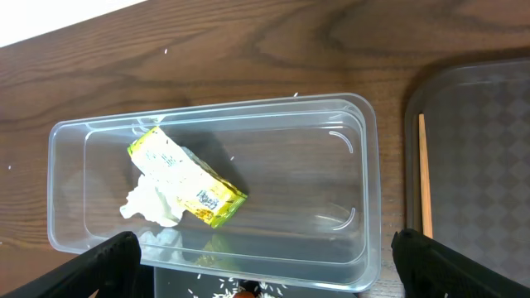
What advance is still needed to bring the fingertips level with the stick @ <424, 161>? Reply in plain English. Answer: Depth-wise, along the approach, the stick @ <424, 161> lies in front of the fingers by 14.6 cm.
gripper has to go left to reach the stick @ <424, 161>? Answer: No
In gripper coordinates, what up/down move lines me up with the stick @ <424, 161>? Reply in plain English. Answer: The up/down offset of the stick @ <424, 161> from the tool axis, in the gripper's own frame, is 4.6 cm down.
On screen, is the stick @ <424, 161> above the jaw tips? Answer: Yes.
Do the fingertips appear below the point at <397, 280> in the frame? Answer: No.
